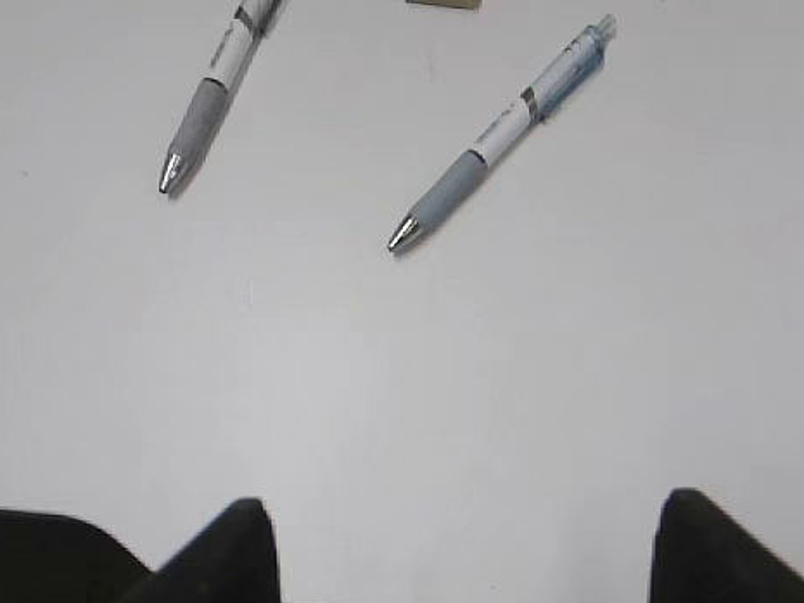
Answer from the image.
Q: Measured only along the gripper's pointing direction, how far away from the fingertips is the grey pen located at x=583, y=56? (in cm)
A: about 28.8 cm
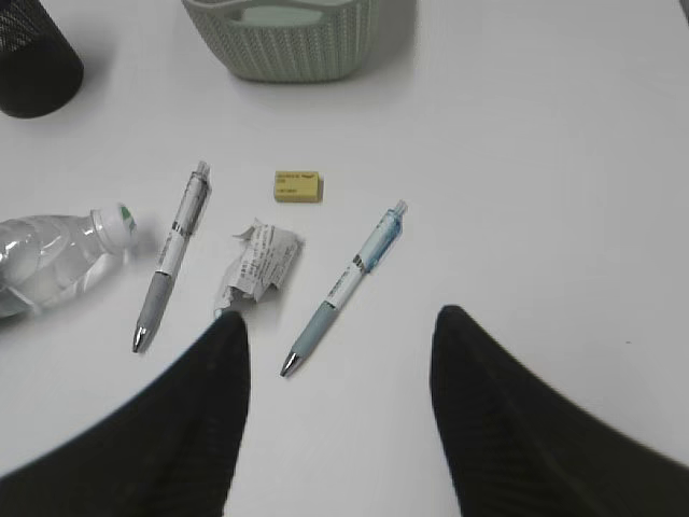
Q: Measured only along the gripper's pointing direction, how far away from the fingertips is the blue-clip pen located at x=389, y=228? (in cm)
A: about 23.4 cm
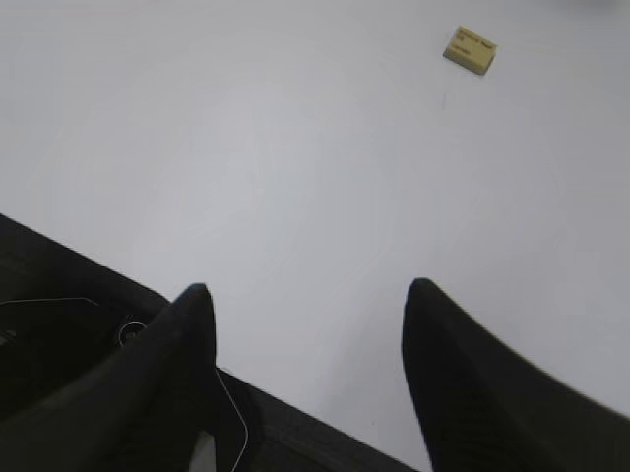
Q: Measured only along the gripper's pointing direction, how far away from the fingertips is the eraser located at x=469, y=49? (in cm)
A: about 26.1 cm
